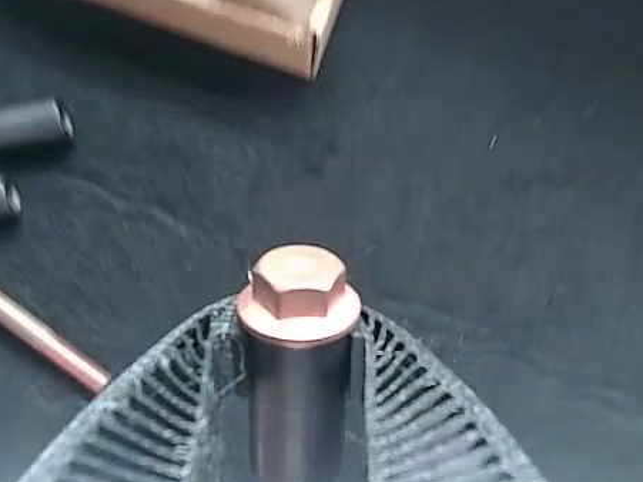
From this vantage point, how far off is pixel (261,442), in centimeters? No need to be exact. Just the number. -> 12
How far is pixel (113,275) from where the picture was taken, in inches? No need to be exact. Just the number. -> 10
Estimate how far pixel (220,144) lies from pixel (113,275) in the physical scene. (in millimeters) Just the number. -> 67
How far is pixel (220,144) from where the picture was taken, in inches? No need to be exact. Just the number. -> 10
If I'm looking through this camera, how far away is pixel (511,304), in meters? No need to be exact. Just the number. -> 0.26
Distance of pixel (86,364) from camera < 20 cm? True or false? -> false
